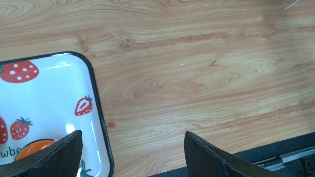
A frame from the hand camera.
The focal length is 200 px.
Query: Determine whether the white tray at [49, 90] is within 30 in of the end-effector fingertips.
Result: yep
